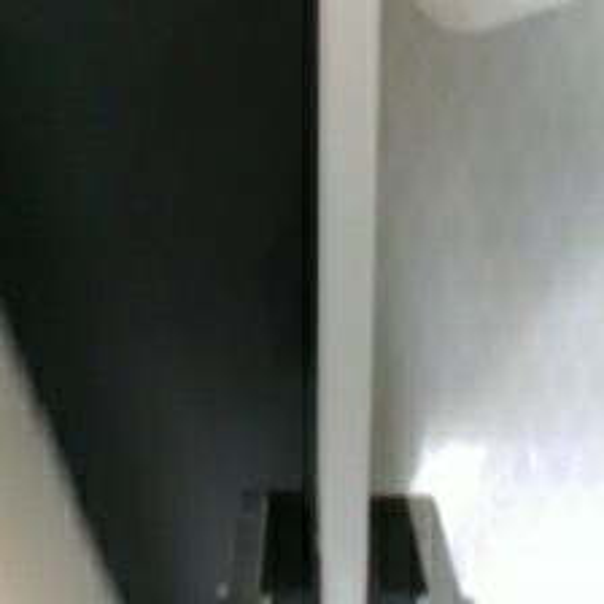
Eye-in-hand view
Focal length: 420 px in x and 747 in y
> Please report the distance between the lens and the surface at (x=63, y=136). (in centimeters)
approx. 10.8 cm
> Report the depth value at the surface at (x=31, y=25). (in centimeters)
approx. 10.3 cm
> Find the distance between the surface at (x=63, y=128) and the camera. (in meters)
approx. 0.107 m
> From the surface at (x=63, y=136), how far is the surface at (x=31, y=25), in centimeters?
approx. 1.6 cm
